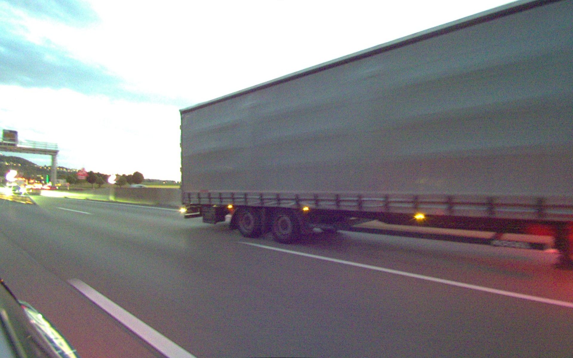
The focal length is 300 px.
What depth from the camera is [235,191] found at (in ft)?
27.0

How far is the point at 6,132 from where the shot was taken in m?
40.8

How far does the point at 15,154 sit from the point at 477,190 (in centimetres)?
5417

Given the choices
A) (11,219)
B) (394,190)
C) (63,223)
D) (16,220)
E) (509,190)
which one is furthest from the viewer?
(11,219)

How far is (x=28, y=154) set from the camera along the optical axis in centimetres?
4213

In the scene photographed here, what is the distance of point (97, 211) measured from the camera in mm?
16696

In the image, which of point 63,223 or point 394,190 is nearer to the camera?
point 394,190

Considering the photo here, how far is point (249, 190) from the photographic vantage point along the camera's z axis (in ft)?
25.7

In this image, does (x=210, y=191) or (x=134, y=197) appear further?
(x=134, y=197)

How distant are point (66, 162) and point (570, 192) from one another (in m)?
43.8

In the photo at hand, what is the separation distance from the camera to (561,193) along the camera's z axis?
12.9 ft

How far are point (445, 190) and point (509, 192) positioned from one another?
83cm

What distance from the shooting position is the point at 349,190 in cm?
597

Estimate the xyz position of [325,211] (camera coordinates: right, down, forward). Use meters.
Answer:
(0.94, 0.70, 6.43)

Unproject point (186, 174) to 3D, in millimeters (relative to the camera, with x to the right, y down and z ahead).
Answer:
(-3136, -106, 9800)

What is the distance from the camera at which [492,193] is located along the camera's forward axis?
443 cm

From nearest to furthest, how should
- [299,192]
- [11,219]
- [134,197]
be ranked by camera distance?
[299,192]
[11,219]
[134,197]

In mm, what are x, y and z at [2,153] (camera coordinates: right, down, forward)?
(-37223, -3170, 39702)

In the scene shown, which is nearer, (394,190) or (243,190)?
(394,190)

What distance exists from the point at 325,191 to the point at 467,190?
2604 millimetres

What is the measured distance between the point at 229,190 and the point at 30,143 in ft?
160

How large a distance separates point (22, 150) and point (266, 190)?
49081mm

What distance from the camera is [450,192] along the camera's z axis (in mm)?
4779
